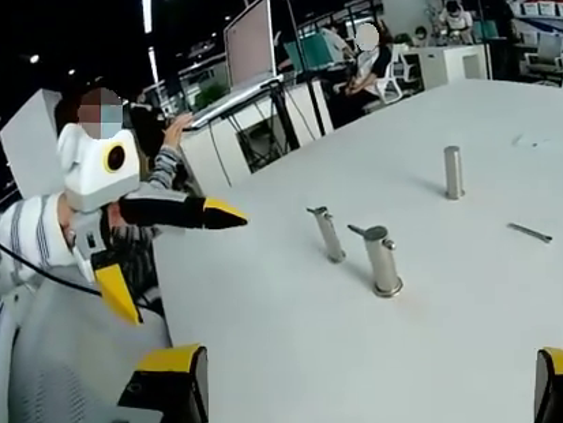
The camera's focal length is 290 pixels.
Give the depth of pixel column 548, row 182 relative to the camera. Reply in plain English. Pixel column 548, row 182 lies at roughly 254 mm from the camera.
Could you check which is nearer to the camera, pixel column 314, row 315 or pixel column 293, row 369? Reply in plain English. In the depth comparison of pixel column 314, row 315 and pixel column 293, row 369, the closer one is pixel column 293, row 369.
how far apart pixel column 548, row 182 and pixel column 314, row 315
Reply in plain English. The distance of pixel column 548, row 182 from pixel column 314, row 315 is about 342 mm.
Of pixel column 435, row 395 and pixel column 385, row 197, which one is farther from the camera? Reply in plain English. Measured from the camera, the farther of pixel column 385, row 197 and pixel column 435, row 395 is pixel column 385, row 197.
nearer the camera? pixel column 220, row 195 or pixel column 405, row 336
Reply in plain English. When pixel column 220, row 195 and pixel column 405, row 336 are compared by distance to the camera, the closer is pixel column 405, row 336.
